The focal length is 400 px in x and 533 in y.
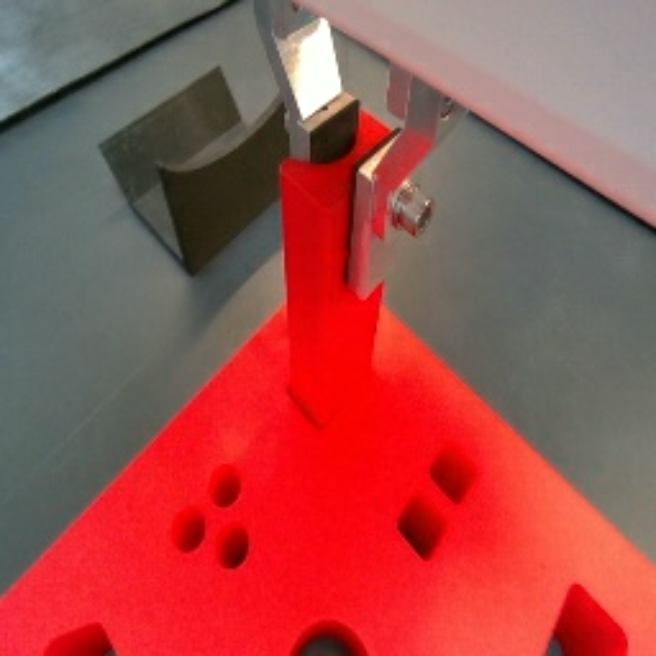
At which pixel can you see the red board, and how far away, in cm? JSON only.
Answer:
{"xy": [308, 552], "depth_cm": 17.3}

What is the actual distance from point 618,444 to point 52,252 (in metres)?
0.405

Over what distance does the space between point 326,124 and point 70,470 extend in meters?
0.211

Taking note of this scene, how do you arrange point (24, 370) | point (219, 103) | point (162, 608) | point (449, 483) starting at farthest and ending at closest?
point (219, 103), point (24, 370), point (449, 483), point (162, 608)

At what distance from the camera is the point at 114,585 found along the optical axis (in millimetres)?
164

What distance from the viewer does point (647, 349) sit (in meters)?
0.277

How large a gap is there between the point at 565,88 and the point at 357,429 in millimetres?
157

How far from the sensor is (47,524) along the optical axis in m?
0.218

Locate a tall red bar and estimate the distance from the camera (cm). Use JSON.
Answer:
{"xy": [329, 298], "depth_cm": 15.1}

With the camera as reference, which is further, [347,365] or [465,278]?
[465,278]

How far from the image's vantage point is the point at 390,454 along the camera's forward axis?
195mm

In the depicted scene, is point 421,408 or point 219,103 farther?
point 219,103

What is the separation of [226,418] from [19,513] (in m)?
0.130

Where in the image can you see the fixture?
(185,160)

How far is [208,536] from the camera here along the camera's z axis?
177 mm

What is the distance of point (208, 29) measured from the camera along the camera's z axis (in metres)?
0.451

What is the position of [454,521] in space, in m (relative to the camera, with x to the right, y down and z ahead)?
(0.061, 0.065, 0.180)

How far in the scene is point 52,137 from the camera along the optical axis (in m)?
0.362

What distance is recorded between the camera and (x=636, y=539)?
223mm

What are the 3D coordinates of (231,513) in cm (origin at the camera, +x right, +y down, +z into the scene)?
(-4.0, 6.3, 18.2)
